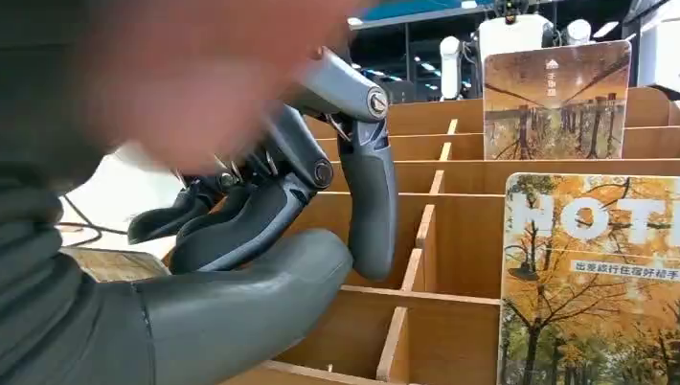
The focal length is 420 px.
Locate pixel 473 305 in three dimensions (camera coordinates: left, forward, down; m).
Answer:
(-0.036, 0.111, 0.031)

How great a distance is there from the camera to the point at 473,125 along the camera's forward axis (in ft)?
0.698

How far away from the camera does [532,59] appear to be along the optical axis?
0.163 metres

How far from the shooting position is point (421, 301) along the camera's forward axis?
115mm

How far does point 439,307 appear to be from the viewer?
11.5 cm

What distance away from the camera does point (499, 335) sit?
0.362 ft

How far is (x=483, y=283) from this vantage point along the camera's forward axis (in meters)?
0.158

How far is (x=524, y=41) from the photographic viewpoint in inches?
72.06

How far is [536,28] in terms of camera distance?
1822 millimetres

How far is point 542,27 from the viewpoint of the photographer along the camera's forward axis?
1.831 m
